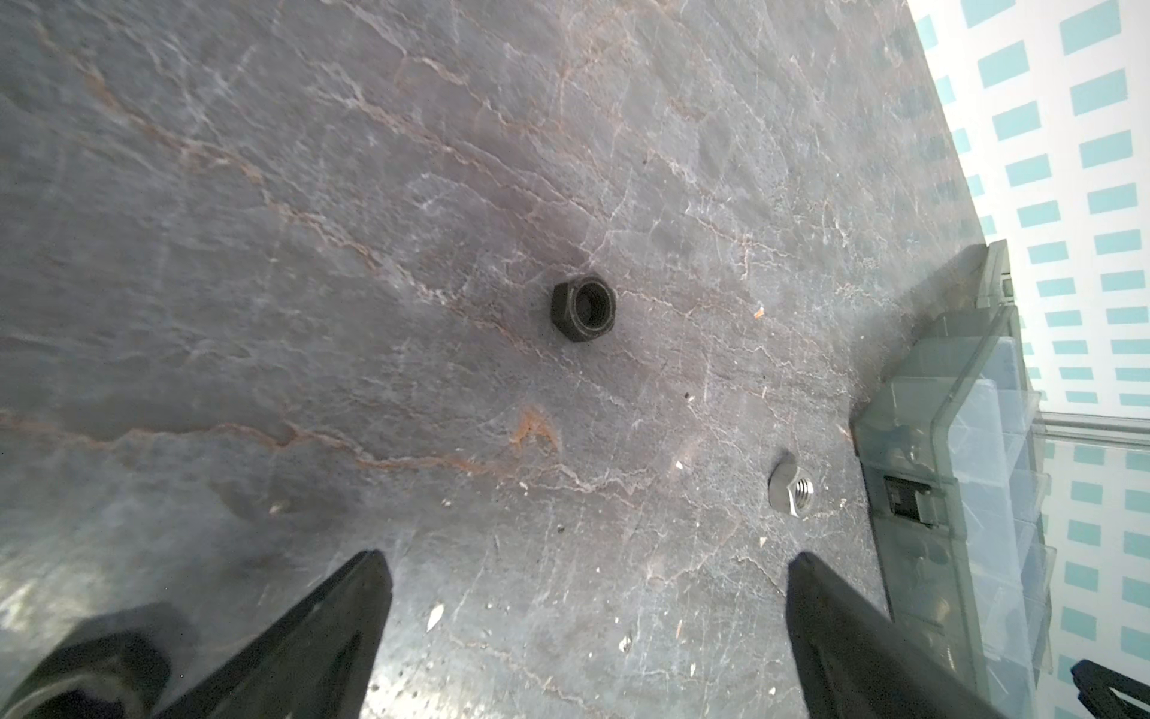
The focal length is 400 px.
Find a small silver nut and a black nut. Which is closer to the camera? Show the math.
Small silver nut: at (788, 485), depth ≈ 20.7 cm
Black nut: at (581, 298), depth ≈ 14.4 cm
Compare the depths: 14.4 < 20.7
Closer to the camera: black nut
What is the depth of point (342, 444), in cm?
10.8
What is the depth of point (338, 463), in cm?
10.7
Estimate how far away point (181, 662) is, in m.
0.090
